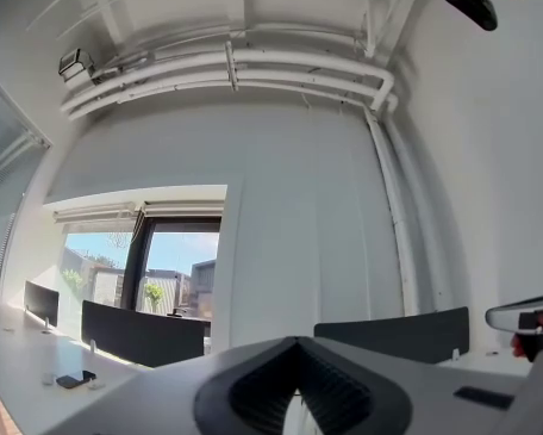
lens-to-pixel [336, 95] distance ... 146.9 centimeters
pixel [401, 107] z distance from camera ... 156.0 centimeters
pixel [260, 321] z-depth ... 79.6 centimeters
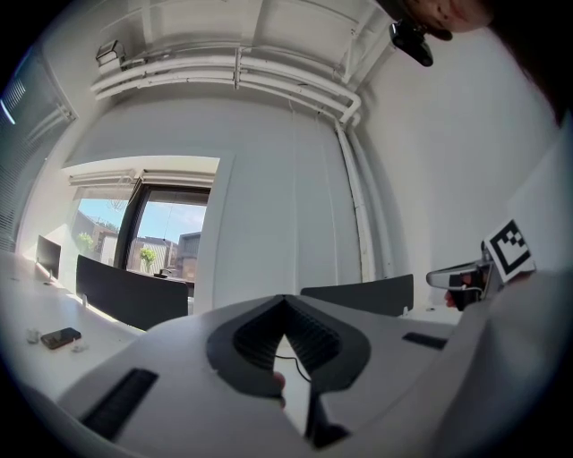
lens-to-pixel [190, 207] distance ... 92.8 centimeters
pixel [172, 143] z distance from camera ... 75.0 centimeters
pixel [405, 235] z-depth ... 99.2 centimeters
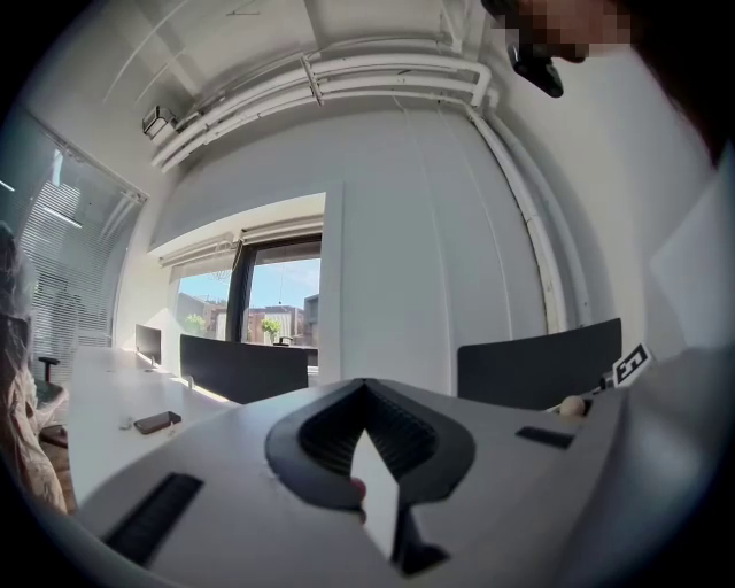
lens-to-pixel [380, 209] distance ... 80.2 centimeters
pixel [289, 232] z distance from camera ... 105.6 centimeters
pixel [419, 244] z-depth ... 74.5 centimeters
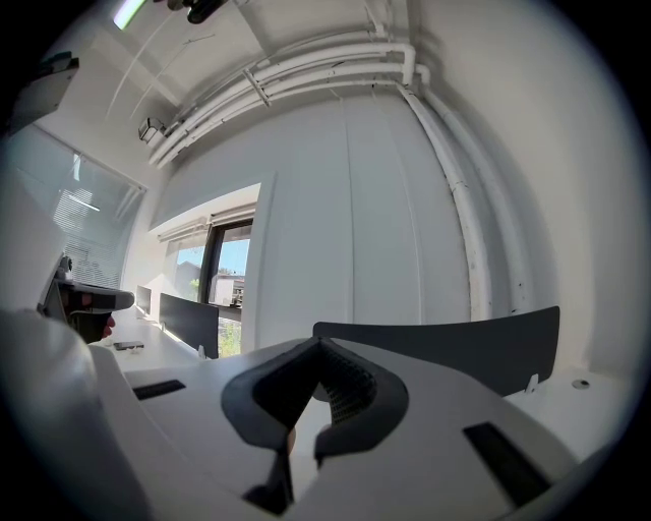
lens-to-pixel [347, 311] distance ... 62.1 centimeters
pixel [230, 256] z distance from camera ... 121.8 centimeters
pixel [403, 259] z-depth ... 61.2 centimeters
